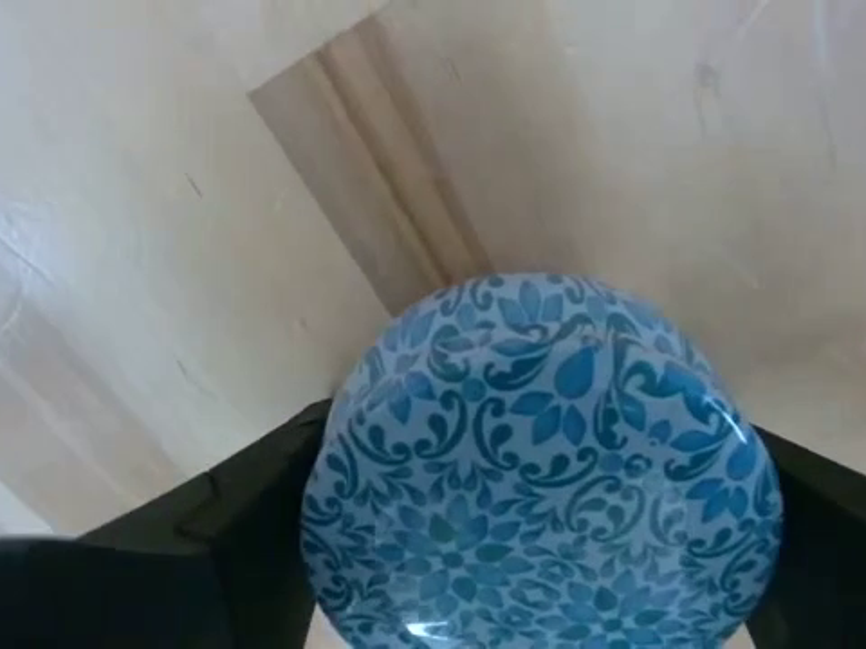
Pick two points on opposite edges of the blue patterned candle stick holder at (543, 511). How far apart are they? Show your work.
True size ≈ 5.4 cm
Opposite edges: (318, 461), (771, 461)
Size in pixels = 771 − 318 = 453 px
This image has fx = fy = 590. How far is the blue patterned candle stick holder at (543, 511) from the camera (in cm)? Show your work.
Distance = focal length × true size ÷ size in pixels = 590 × 5.4 ÷ 453 = 7.0 cm
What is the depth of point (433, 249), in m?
0.10
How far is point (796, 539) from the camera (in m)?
0.07
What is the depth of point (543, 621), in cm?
7.5
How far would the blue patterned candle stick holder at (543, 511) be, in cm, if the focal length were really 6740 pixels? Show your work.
Distance = focal length × true size ÷ size in pixels = 6740 × 5.4 ÷ 453 = 80.3 cm
